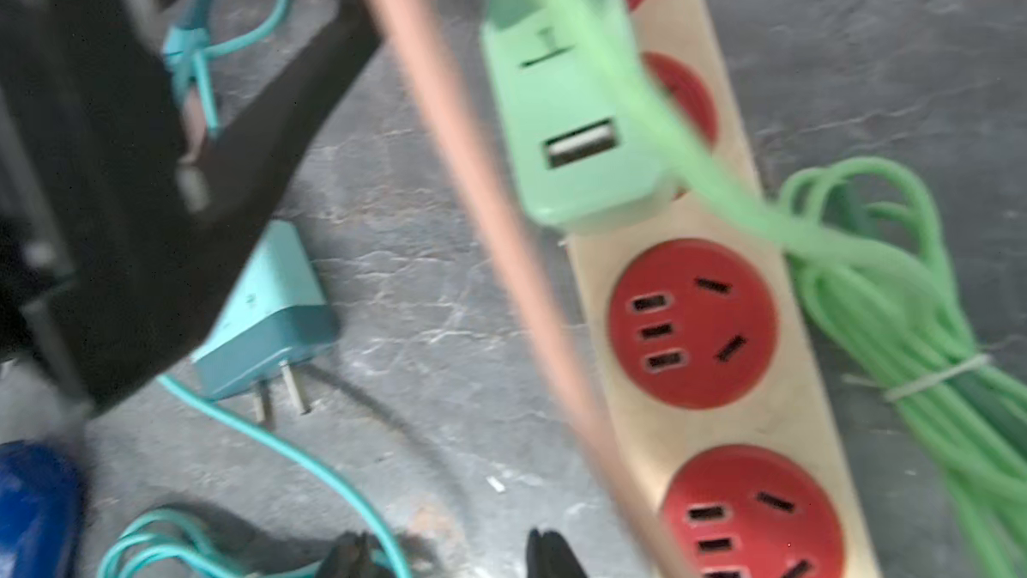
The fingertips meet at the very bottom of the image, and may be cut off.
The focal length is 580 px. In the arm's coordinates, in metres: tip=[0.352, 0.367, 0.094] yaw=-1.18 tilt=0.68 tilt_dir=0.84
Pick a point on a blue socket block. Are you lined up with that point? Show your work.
Blue socket block: pixel (273, 325)
Where the gripper would land if lowered vertically: (541, 451)
Error right in the image ≈ -0.077 m
Error up in the image ≈ 0.034 m
Image right, in the arm's axes = (cos(yaw), sin(yaw)) = (cos(-1.18), sin(-1.18)) = (0.381, -0.925)
Image up, in the arm's axes = (-sin(yaw), cos(yaw)) = (0.925, 0.381)
Move = error right * image right + error up * image up = -0.077 * (0.381, -0.925) + 0.034 * (0.925, 0.381) = (0.002, 0.084) m
New position = tip + move = (0.352, 0.367) + (0.002, 0.084) = (0.354, 0.451) m
Distance to move = sqrt(0.002^2 + 0.084^2) = 0.084 m
Lined up (within 0.02 m)? 0.084 >= 0.02, so no
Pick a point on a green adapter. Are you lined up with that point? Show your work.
Green adapter: pixel (594, 179)
Where the gripper would land if lowered vertically: (541, 451)
Error right in the image ≈ 0.025 m
Error up in the image ≈ 0.059 m
Image right, in the arm's axes = (cos(yaw), sin(yaw)) = (cos(-1.18), sin(-1.18)) = (0.381, -0.925)
Image up, in the arm's axes = (-sin(yaw), cos(yaw)) = (0.925, 0.381)
Move = error right * image right + error up * image up = 0.025 * (0.381, -0.925) + 0.059 * (0.925, 0.381) = (0.064, -0.001) m
New position = tip + move = (0.352, 0.367) + (0.064, -0.001) = (0.416, 0.366) m
Distance to move = sqrt(0.064^2 + (-0.001)^2) = 0.064 m
Lined up (within 0.02 m)? 0.064 >= 0.02, so no
